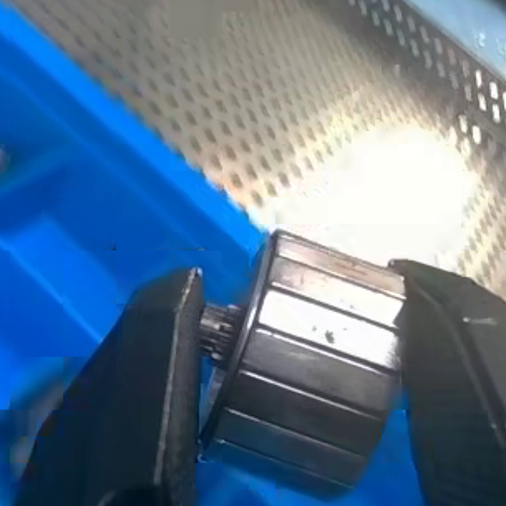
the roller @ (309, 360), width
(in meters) 0.028 m.
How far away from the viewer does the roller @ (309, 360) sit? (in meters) 0.087 m.
